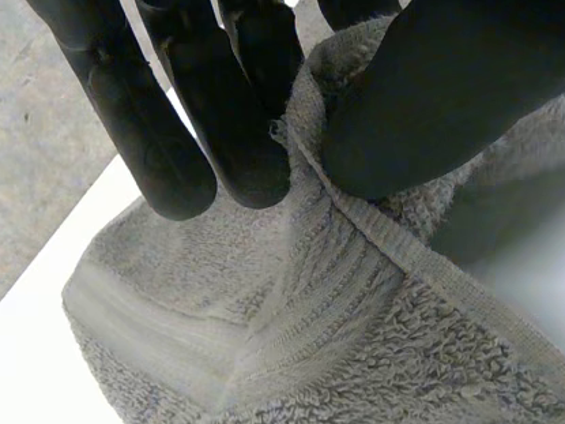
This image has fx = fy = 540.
1. How far does pixel (68, 132) lie from the point of view of this shot?
Options: 35.4 centimetres | 19.9 centimetres | 111.7 centimetres | 62.9 centimetres
62.9 centimetres
2. Say which is more distant from the camera: pixel (23, 176) or pixel (49, 386).
Options: pixel (49, 386) | pixel (23, 176)
pixel (23, 176)
3. How far away does pixel (95, 192) sit from the point where this was shot?
Options: 21.0 centimetres | 62.8 centimetres | 36.4 centimetres | 12.2 centimetres
62.8 centimetres
4. Would you say pixel (40, 150) sits under 100 centimetres away from the camera?
Options: No | Yes
Yes
5. Say the depth of pixel (38, 288).
Options: 113.1 centimetres | 57.3 centimetres | 29.1 centimetres
57.3 centimetres
